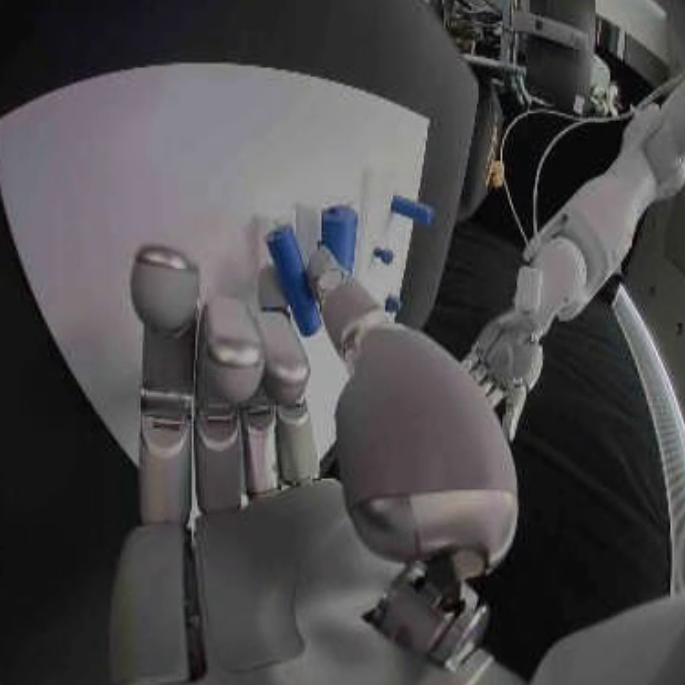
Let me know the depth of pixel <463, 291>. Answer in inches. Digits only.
63.2
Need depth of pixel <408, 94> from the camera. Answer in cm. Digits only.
21.2
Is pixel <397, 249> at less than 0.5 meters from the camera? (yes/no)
yes
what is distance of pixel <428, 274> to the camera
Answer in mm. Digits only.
570
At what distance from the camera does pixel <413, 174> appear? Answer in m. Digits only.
0.280
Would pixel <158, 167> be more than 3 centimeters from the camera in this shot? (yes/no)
yes
